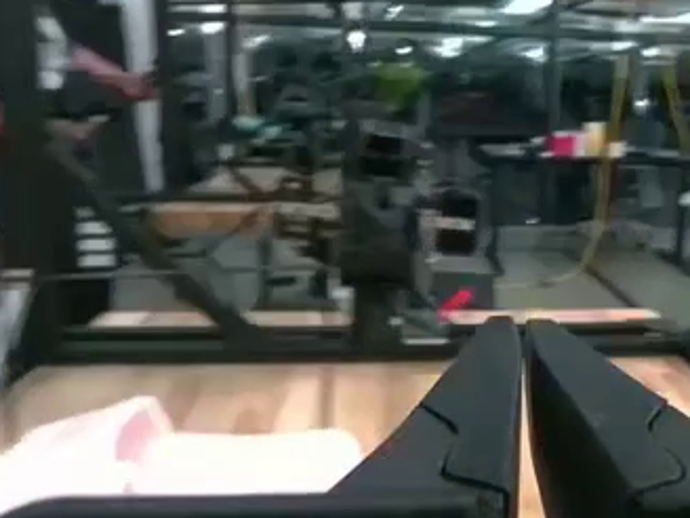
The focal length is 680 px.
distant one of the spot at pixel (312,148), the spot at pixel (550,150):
spot at pixel (550,150)
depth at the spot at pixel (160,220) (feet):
6.2
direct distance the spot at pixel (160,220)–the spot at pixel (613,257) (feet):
13.4
